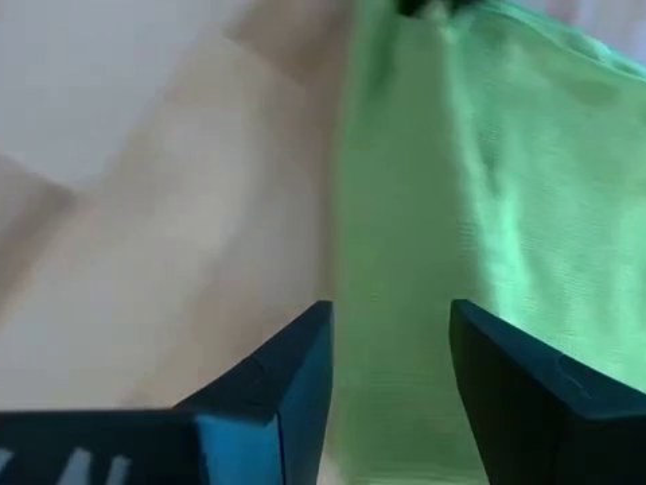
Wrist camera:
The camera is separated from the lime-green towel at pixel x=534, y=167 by 7.5 inches.
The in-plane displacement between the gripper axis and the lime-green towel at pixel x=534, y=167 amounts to 2.7 inches right and 0.8 inches up.
